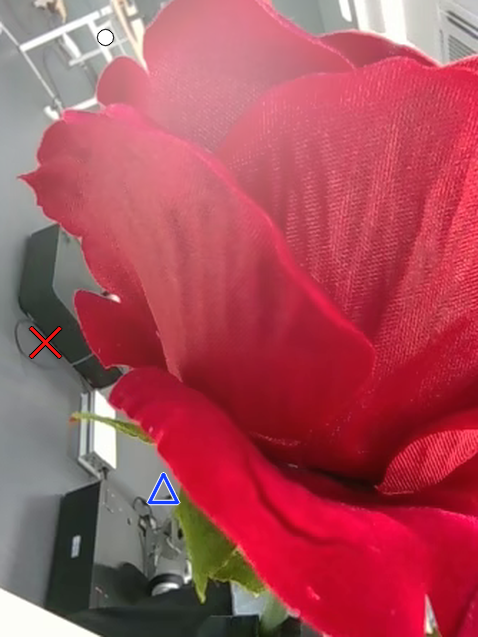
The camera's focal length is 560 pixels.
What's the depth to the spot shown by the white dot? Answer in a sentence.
From the lens, the spot shown by the white dot is about 4.66 meters away.
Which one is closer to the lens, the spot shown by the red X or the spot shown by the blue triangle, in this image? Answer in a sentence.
Of the spot shown by the red X and the spot shown by the blue triangle, the shallower in depth is the spot shown by the red X.
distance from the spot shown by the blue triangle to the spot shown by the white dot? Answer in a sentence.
The straight-line distance between the spot shown by the blue triangle and the spot shown by the white dot is 3.58 meters.
